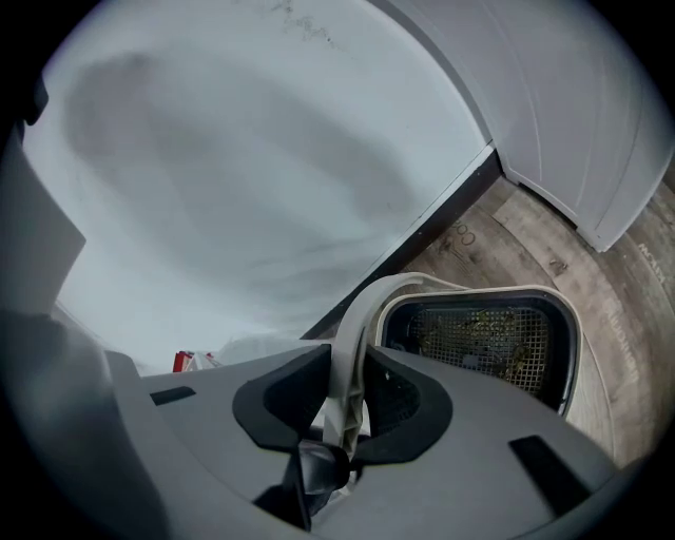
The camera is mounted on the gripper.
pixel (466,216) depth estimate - 29cm
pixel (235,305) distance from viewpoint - 43cm
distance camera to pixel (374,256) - 38cm
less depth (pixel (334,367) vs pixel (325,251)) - pixel (334,367)
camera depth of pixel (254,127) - 16cm
